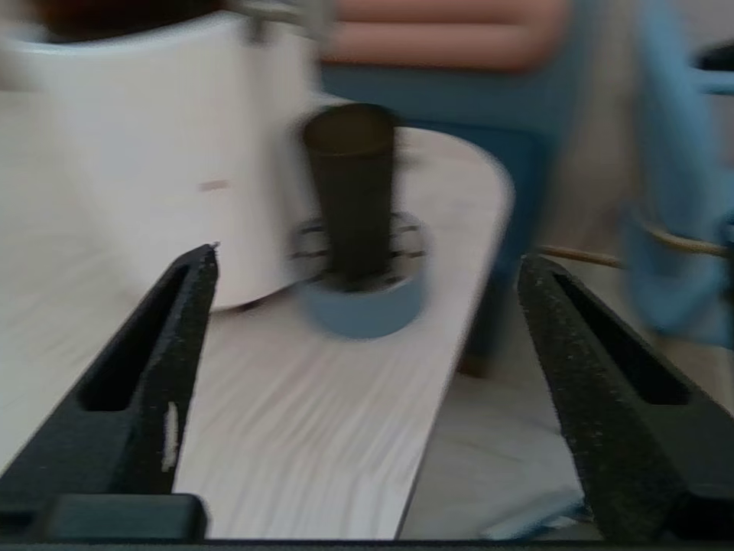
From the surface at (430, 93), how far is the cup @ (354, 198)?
roughly 100.2 centimetres

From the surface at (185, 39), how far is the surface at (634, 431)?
roughly 31.2 centimetres

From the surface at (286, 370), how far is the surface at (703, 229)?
roughly 63.7 centimetres

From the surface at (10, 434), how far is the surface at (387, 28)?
roughly 107.2 centimetres

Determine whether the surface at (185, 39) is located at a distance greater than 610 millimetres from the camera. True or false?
false

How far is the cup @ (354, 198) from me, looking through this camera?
roughly 35.4 centimetres

